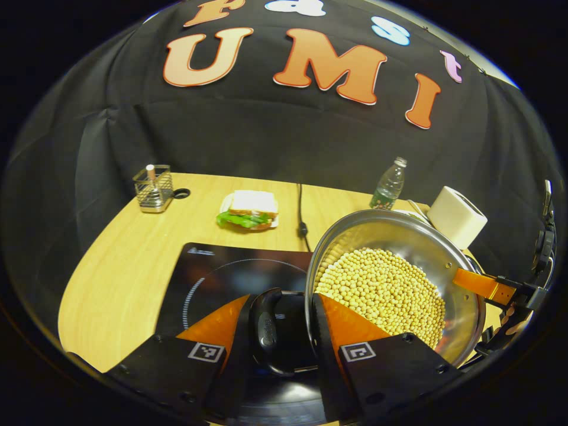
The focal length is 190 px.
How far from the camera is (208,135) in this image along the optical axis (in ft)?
1.752

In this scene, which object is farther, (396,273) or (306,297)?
(396,273)

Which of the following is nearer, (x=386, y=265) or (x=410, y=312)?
(x=410, y=312)

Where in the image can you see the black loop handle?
(267,332)

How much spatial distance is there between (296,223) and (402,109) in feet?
2.005

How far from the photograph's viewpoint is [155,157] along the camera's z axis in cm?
57.4

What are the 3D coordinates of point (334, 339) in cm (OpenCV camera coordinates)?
(2.4, 6.7, 6.8)

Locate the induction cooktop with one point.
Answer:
[210,278]

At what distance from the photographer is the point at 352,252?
0.189m

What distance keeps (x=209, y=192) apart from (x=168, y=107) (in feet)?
1.296

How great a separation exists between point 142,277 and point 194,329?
0.236m

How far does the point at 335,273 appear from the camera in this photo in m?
0.169

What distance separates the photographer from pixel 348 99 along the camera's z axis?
0.474 meters

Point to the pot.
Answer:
(394,283)

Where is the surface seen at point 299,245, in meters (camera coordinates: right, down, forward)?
(0.028, 0.070, 0.350)

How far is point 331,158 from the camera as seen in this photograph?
611 millimetres

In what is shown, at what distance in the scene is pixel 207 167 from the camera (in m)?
0.605

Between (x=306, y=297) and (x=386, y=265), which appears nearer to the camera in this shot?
(x=306, y=297)

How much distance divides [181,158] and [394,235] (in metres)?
0.673

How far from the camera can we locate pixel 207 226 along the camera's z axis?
0.348 m
